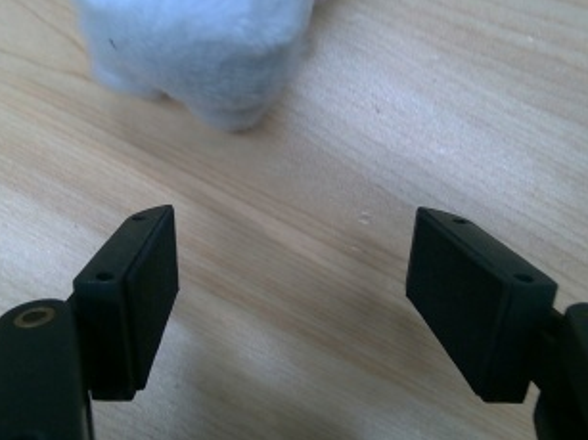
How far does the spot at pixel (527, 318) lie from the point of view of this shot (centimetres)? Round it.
About 7 centimetres

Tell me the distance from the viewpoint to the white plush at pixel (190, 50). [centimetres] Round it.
About 8 centimetres

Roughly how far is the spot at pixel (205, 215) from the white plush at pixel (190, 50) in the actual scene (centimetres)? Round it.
About 5 centimetres

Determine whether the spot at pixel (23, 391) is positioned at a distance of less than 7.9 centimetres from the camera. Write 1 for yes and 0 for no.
1

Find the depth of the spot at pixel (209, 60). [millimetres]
About 80 millimetres

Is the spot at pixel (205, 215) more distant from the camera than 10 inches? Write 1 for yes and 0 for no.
0

